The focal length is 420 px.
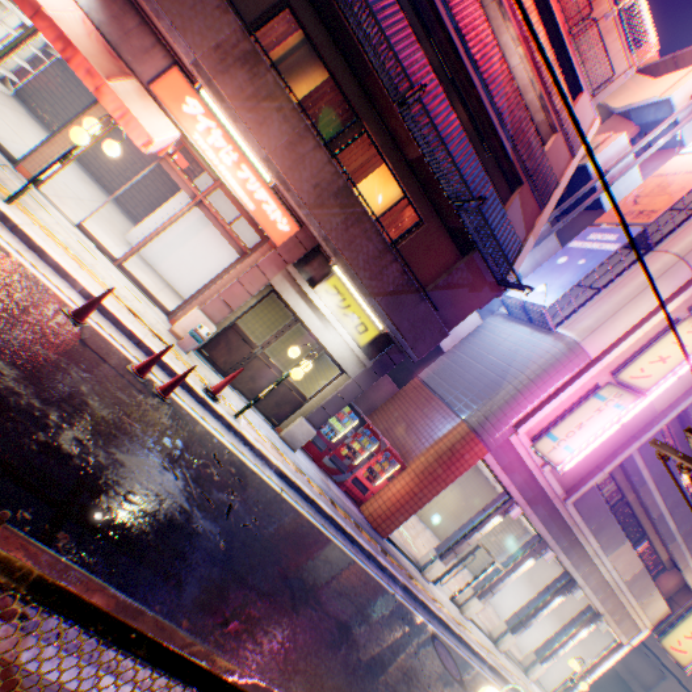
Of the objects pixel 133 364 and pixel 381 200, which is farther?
pixel 381 200

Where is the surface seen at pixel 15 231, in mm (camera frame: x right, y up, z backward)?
(-5772, 1986, -7869)

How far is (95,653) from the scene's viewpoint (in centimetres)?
368

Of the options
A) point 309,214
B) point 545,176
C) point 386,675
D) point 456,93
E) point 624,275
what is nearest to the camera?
point 386,675

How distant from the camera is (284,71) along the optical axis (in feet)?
34.3

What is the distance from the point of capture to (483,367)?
1527 cm

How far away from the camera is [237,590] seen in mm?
5871

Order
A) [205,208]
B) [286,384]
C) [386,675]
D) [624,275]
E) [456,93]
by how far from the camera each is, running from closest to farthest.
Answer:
[386,675] < [205,208] < [286,384] < [456,93] < [624,275]

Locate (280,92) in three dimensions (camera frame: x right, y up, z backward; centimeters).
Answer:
(-130, 512, -880)

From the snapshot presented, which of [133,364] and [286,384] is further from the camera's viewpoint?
[286,384]

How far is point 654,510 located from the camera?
15.9 metres

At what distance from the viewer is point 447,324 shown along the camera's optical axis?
1111cm

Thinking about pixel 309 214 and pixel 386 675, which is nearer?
pixel 386 675

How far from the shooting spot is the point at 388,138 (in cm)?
1071

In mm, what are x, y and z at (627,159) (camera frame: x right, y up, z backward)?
(11851, 7820, -17138)

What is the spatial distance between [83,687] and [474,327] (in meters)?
16.7

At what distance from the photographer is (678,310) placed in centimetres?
1360

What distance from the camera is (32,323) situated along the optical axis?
643 centimetres

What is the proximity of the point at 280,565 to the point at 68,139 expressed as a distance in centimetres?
972

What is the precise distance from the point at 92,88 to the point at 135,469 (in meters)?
7.29

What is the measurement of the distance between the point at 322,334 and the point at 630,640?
20871mm

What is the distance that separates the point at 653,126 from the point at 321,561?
23326mm

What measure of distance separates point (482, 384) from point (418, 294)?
564 centimetres
